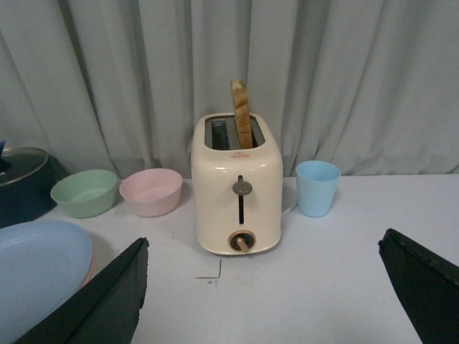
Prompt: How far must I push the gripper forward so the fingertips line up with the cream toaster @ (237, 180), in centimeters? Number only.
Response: 23.9

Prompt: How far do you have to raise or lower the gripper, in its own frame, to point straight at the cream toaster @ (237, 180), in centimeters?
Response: 12.1 down

